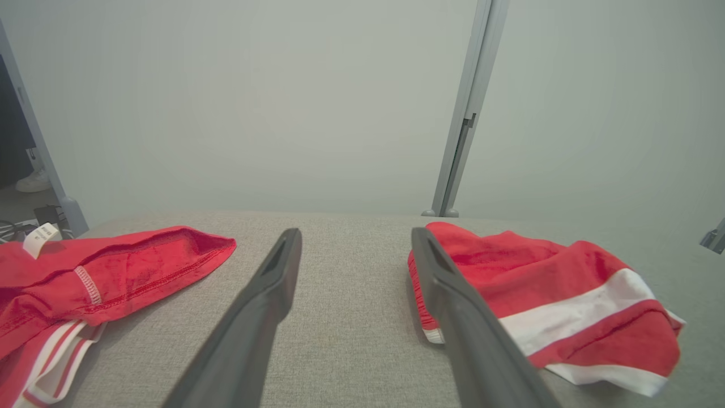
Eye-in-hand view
The z-distance from the camera to the spot at (255, 379) is 6 centimetres.
The spot at (370, 170) sits 71 centimetres from the camera.
From where the picture was taken, the spot at (173, 250) is about 27 centimetres away.
The direct distance between the spot at (370, 170) and the spot at (255, 379) works out to 66 centimetres.
Comparing the spot at (217, 262) and the spot at (309, 304), the more distant object is the spot at (217, 262).
The spot at (331, 275) lies at roughly 30 centimetres from the camera.
The spot at (79, 15) appears at a camera distance of 51 centimetres.
